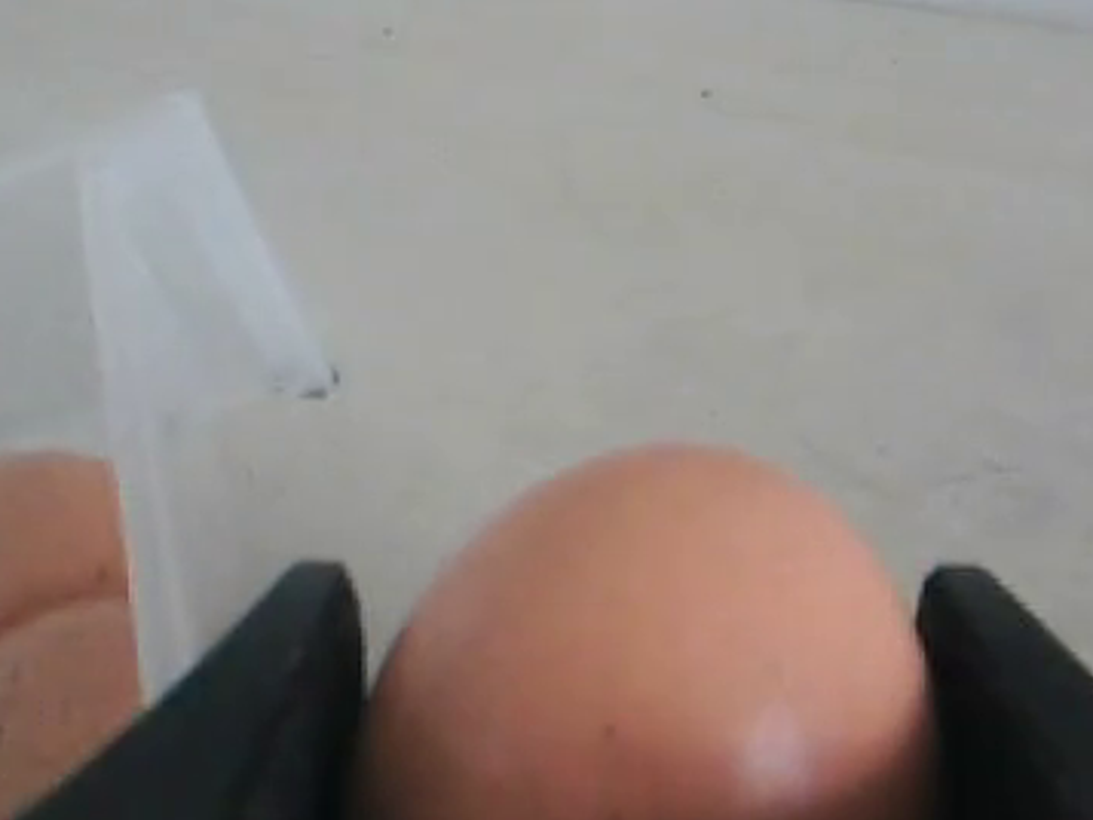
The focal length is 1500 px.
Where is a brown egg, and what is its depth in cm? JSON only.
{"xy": [641, 815], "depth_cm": 8.9}
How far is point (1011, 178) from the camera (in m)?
0.334
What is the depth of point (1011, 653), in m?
0.101
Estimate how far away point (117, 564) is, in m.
0.249
